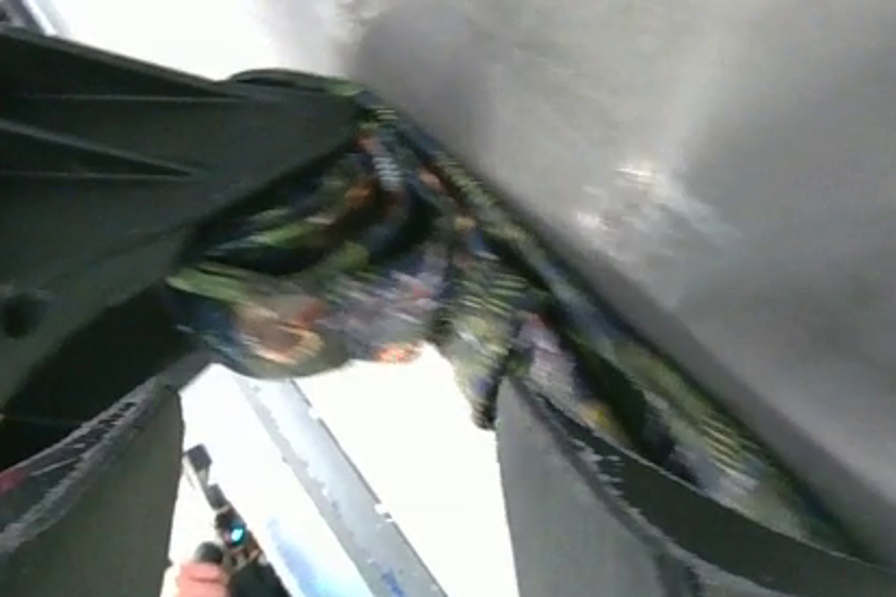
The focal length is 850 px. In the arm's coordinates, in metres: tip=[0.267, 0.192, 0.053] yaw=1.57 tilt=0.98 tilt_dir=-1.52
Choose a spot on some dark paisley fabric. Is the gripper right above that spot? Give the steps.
Dark paisley fabric: pixel (388, 256)
Spot straight below the gripper: (471, 318)
Gap right in the image ≈ -0.018 m
Gap up in the image ≈ 0.005 m
Image right, in the arm's axes = (cos(yaw), sin(yaw)) = (cos(1.57), sin(1.57)) = (0.001, 1.000)
Image up, in the arm's axes = (-sin(yaw), cos(yaw)) = (-1.000, 0.001)
Move = gap right × image right + gap up × image up = -0.018 × (0.001, 1.000) + 0.005 × (-1.000, 0.001) = (-0.005, -0.018) m
Target = tip + move = (0.267, 0.192) + (-0.005, -0.018) = (0.262, 0.174) m
Distance to move = √((-0.005)² + (-0.018)²) = 0.019 m
Lined up (within 0.02 m)? 0.019 < 0.02, so yes
